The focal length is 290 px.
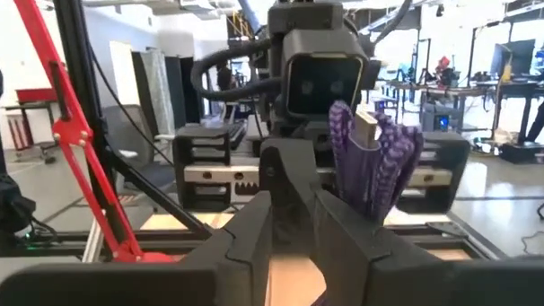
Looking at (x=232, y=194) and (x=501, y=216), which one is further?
(x=501, y=216)

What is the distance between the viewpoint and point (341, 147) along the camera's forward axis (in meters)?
0.093

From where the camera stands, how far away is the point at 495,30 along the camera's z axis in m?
4.340

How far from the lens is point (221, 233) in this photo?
0.070m

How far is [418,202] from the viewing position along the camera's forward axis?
200 millimetres

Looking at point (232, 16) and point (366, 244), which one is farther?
point (232, 16)

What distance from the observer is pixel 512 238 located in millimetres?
2110

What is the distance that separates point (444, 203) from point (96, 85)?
579 mm

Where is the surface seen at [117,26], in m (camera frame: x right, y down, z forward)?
(-2.714, -2.219, 5.026)

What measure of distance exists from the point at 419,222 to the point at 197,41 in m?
5.535

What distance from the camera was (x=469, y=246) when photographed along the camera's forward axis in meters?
0.576

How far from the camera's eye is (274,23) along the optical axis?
0.221 metres

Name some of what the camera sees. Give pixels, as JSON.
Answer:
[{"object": "cable", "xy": [374, 160]}]

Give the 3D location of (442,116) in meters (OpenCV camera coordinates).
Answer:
(2.600, -0.563, 4.475)

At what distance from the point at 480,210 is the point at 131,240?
2.899m

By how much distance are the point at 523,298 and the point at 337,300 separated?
0.182 feet

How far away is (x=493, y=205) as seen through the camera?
2.585m

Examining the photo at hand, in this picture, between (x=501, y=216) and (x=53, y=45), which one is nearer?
(x=53, y=45)
